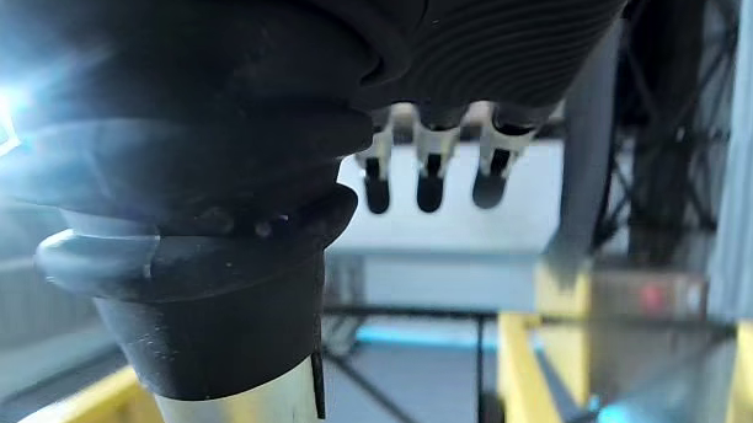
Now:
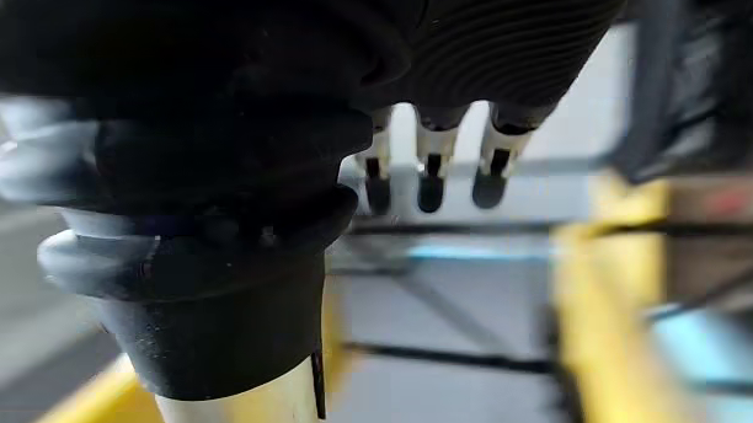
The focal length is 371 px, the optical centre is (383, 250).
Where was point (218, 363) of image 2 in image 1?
on the gripper
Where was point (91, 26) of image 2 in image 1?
on the gripper
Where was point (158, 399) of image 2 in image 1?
on the gripper
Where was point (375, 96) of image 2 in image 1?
on the gripper
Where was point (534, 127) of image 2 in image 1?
on the gripper
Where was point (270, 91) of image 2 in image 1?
on the gripper
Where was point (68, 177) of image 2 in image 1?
on the gripper
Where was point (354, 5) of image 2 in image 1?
on the gripper
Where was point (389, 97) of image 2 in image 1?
on the gripper
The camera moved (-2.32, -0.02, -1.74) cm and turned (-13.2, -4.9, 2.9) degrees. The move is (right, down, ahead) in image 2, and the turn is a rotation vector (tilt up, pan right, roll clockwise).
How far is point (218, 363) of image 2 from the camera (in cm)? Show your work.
Same point in image 1: it moves with the camera, so can't triangulate
Depth ≈ 6.6 cm
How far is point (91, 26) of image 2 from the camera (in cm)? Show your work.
Same point in image 1: it moves with the camera, so can't triangulate
Depth ≈ 3.9 cm
